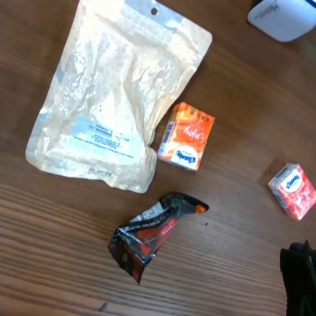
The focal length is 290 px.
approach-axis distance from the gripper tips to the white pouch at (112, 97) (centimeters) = 24
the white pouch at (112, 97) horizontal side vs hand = left
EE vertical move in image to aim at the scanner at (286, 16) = up
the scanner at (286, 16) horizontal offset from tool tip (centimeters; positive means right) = +19
